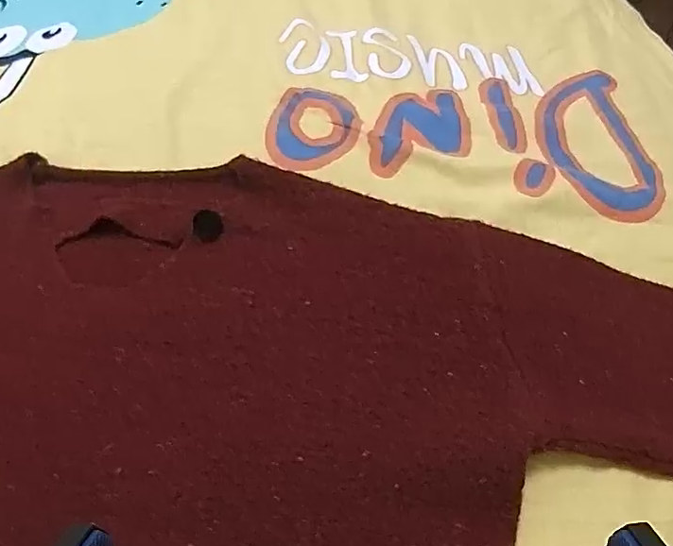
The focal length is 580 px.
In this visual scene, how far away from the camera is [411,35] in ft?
2.05

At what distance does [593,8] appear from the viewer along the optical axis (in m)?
0.77

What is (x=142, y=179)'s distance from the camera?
0.43 m

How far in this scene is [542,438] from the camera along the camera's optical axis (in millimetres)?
315

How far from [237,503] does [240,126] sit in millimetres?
321

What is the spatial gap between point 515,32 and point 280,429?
0.58 meters

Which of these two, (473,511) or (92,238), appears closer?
(473,511)

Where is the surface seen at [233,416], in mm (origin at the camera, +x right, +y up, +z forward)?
(-58, -79, 315)

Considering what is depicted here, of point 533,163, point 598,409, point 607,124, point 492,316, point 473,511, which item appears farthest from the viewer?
point 607,124

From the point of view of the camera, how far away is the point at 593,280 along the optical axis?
39.6 centimetres

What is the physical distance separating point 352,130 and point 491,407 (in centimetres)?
27.1

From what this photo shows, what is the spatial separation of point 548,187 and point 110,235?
33.9 centimetres

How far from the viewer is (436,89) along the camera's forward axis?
547 millimetres

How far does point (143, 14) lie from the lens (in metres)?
0.64

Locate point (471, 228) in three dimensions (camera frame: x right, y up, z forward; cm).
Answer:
(9.7, 3.4, 41.6)

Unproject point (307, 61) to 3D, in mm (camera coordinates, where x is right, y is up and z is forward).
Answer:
(-30, 215, 565)

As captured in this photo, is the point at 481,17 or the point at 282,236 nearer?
the point at 282,236

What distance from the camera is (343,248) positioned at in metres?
0.39

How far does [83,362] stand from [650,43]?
32.34 inches

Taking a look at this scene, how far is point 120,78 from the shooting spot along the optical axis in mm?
540

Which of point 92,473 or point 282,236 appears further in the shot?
point 282,236

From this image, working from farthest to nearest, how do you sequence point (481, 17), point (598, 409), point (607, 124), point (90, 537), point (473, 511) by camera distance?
point (481, 17) > point (607, 124) > point (598, 409) > point (473, 511) > point (90, 537)

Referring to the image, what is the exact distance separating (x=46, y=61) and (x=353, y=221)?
1.405 feet
